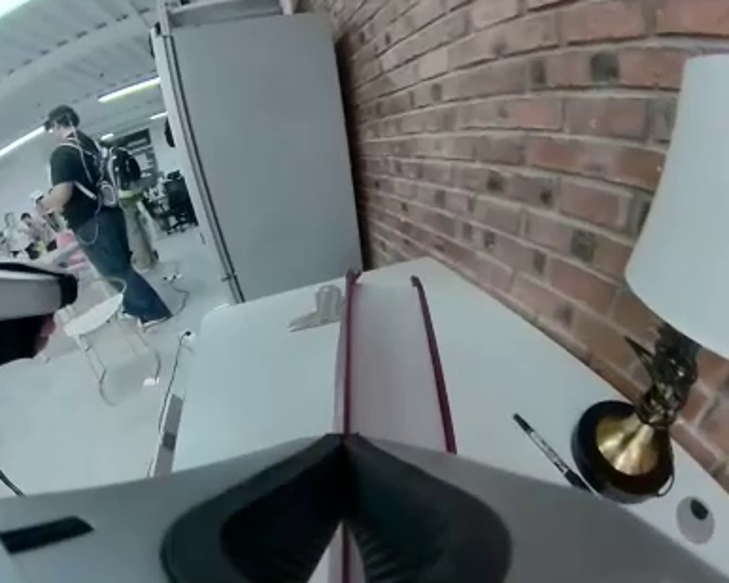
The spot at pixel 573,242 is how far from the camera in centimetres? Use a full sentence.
The camera is separated from the spot at pixel 573,242 by 37 centimetres.
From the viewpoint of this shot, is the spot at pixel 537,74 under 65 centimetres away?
yep
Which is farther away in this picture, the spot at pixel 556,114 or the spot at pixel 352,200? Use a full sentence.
Comparing how far the spot at pixel 556,114 and the spot at pixel 352,200 are from the camera, the farther is the spot at pixel 352,200.
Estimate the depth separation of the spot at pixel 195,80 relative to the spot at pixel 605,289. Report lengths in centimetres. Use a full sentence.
From the camera, the spot at pixel 195,80 is more distant than the spot at pixel 605,289 by 31 centimetres.
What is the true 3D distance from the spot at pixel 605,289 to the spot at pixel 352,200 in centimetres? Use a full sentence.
From the spot at pixel 605,289 to the spot at pixel 352,200 it is 83 centimetres.
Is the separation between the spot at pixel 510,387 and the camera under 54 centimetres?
yep
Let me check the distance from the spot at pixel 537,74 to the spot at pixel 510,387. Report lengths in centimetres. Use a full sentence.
The distance of the spot at pixel 537,74 from the spot at pixel 510,387 is about 45 centimetres.
